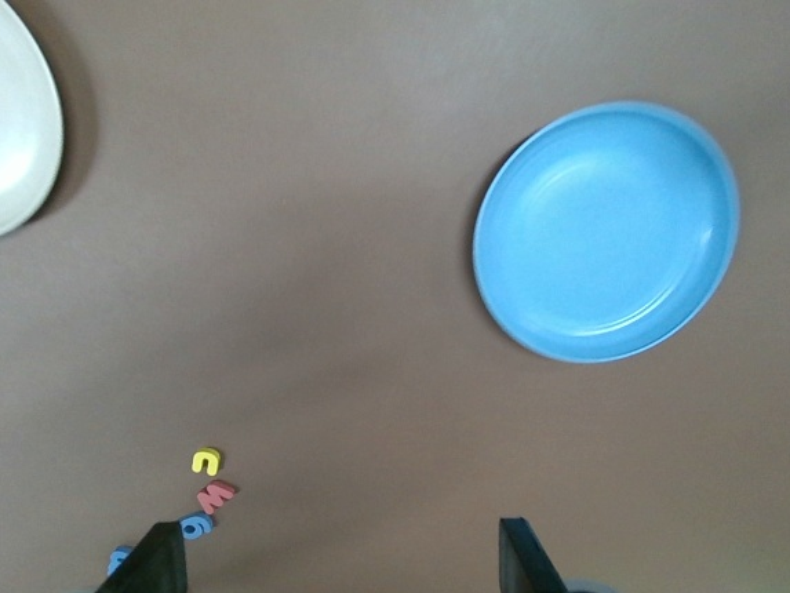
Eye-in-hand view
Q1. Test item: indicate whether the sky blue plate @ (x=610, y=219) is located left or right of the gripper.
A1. right

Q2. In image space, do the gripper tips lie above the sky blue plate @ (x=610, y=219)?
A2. no

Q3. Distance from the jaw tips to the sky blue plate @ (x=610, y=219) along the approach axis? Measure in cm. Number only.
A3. 27.2

